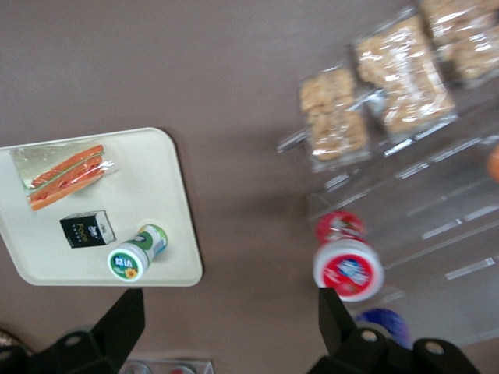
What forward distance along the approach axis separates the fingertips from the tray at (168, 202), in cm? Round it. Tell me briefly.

Roughly 31 centimetres ahead of the tips.

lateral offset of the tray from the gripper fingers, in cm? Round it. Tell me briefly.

Probably 12 centimetres left.

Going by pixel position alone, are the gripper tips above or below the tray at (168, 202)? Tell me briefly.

In the photo, the gripper tips are below the tray at (168, 202).

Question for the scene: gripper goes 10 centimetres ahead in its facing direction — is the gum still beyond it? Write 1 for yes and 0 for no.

1

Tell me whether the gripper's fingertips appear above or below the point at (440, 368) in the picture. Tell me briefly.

In the picture, the gripper's fingertips are above the point at (440, 368).

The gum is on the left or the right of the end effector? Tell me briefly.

For the gum, it's left.

